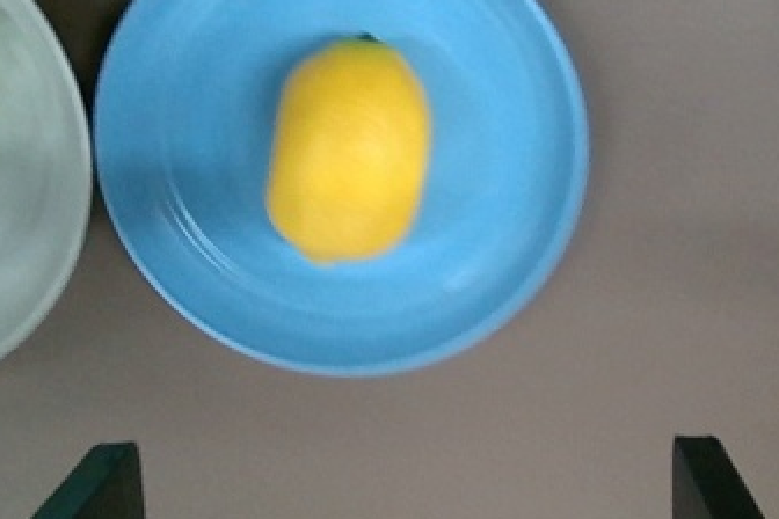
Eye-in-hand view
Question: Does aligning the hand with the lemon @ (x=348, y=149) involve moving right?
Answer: Nope

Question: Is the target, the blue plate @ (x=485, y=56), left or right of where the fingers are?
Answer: Right

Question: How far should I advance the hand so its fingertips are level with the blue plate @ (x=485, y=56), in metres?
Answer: 0.213m

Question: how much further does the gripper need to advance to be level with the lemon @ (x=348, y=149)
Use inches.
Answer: 6.5in

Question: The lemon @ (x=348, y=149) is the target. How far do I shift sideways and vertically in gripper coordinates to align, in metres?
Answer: Left 0.030m / up 0.033m

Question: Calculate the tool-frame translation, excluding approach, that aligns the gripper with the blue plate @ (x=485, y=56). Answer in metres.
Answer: Right 0.020m / up 0.065m

